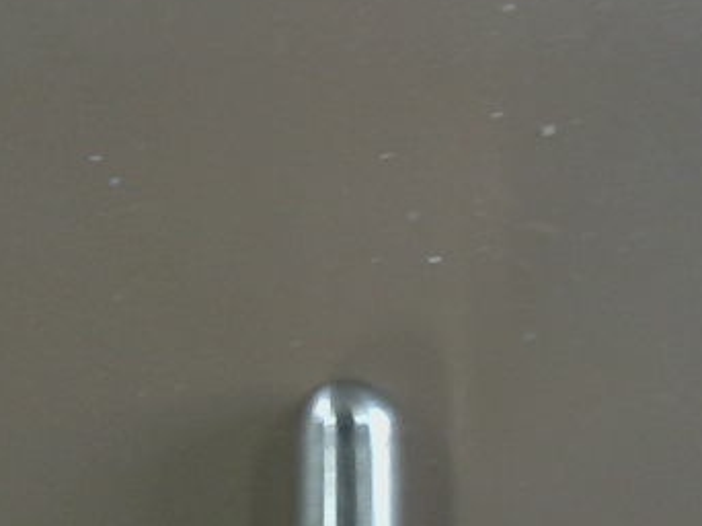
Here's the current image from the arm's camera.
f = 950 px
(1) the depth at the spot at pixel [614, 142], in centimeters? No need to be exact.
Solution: The camera is 22 cm from the spot at pixel [614, 142].
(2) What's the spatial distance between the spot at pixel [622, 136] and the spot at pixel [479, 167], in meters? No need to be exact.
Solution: About 0.03 m, straight-line.
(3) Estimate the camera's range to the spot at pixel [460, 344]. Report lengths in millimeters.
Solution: Roughly 222 mm from the viewpoint.
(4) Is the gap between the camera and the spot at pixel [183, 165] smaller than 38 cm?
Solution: Yes.
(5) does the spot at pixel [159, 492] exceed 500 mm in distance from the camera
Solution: No.
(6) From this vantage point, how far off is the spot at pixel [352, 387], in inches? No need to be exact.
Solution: Somewhere near 8 in.
